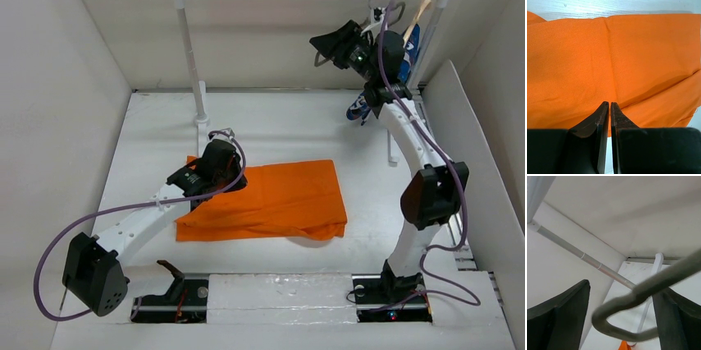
I need to know which is nearer the camera, point (563, 218) or point (643, 313).
Answer:
point (643, 313)
Distance, point (554, 225) to point (674, 274)? Measure in metres. Number only.
Answer:
0.741
What depth does the camera see point (618, 233) at? Measure in metres. Number only.
Answer:
0.698
Tell me how far into the scene point (674, 274) sits, measured from the camera. Measure in metres. Number only.
Answer:
0.118
Which one's nearer, point (554, 225) or point (660, 240)?
Answer:
point (660, 240)
What distance separates point (626, 264) from the camera? Measure in metres. Number only.
Answer:
0.898
